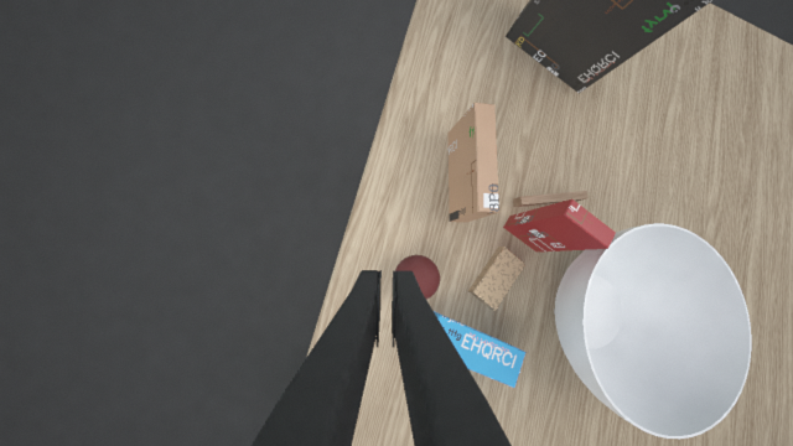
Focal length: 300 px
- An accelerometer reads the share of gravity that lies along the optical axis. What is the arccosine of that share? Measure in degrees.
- approximately 14°
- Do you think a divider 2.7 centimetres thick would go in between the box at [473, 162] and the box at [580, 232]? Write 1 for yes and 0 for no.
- 1
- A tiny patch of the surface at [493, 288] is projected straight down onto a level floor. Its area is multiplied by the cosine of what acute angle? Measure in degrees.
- approximately 0°
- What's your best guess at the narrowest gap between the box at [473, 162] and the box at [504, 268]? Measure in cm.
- approximately 4.0 centimetres
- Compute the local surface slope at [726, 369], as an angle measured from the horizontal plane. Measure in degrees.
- approximately 82°
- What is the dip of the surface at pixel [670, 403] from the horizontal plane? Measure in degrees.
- approximately 71°
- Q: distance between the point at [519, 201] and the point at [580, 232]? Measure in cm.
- approximately 7.7 centimetres
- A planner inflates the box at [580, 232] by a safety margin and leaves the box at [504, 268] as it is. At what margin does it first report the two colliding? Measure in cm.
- approximately 2.0 centimetres
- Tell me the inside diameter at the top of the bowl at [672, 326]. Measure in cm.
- approximately 15.7 centimetres
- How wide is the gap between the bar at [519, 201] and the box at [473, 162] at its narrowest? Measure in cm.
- approximately 5.2 centimetres
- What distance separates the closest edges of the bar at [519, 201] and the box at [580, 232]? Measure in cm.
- approximately 1.1 centimetres
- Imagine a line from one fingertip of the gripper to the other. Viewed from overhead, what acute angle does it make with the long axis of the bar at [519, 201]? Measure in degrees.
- approximately 8°
